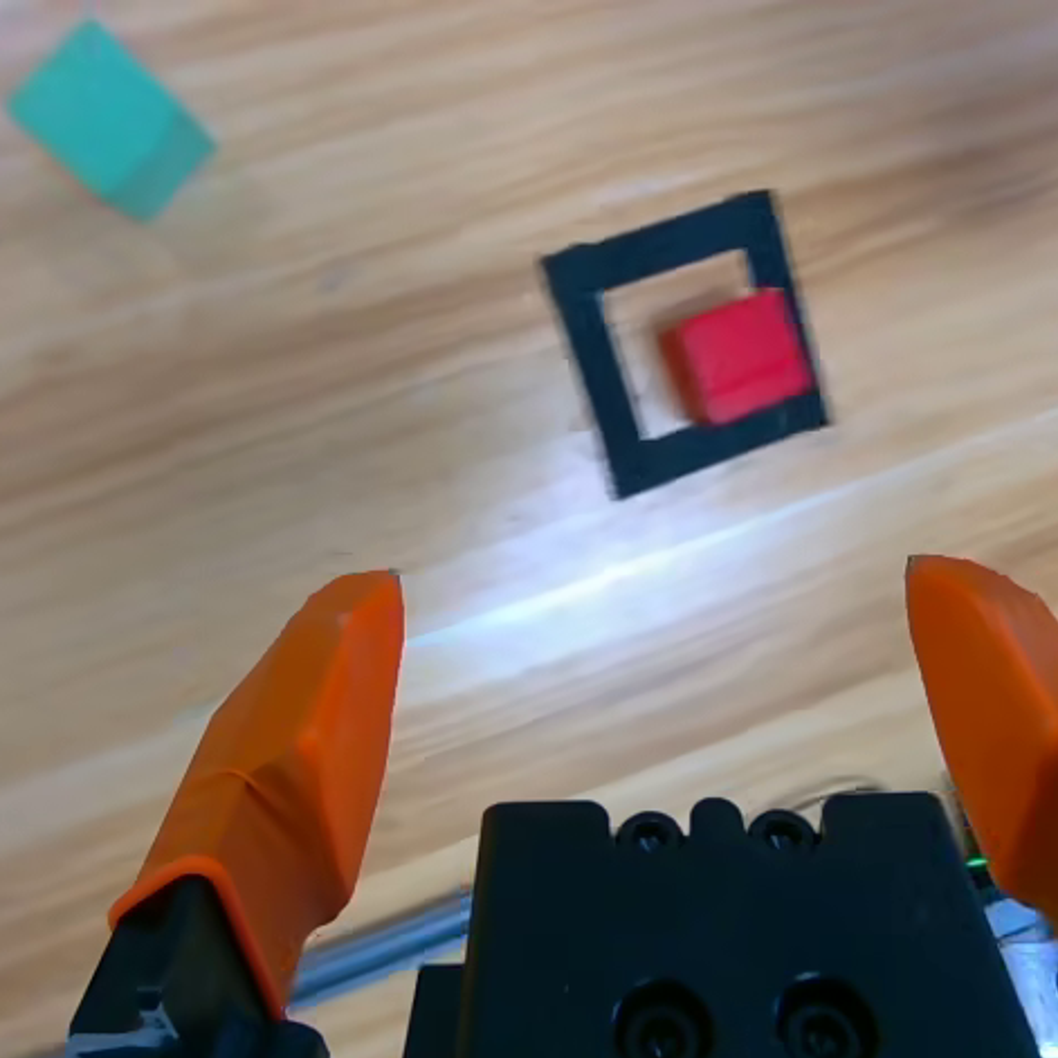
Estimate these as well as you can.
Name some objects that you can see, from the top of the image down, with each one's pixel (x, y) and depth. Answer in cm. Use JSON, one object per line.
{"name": "teal cube", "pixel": [90, 104], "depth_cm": 27.8}
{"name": "black square frame", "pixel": [576, 277], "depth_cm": 35.4}
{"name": "red cube", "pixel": [735, 360], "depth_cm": 33.1}

